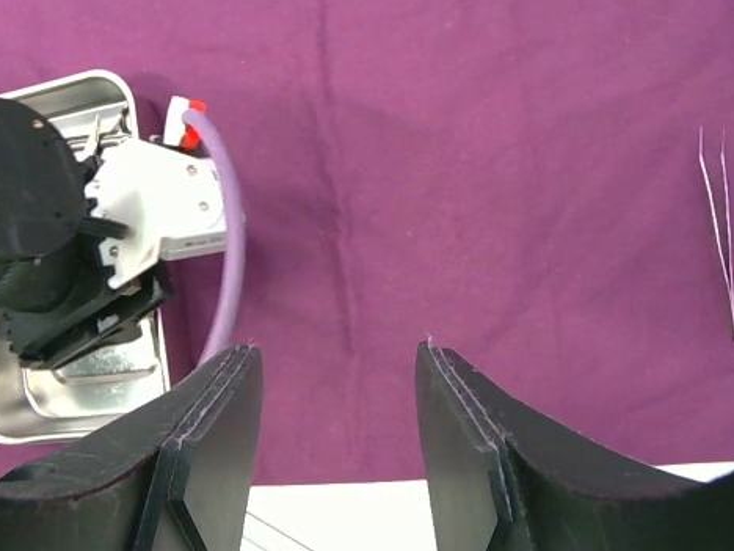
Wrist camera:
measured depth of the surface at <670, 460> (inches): 14.1
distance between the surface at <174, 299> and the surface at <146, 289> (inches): 4.1
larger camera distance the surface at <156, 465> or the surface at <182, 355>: surface at <182, 355>
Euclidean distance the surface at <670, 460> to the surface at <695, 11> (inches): 10.0
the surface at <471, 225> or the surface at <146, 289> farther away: surface at <471, 225>
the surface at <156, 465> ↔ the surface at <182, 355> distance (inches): 14.0
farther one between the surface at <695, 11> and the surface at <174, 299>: surface at <174, 299>
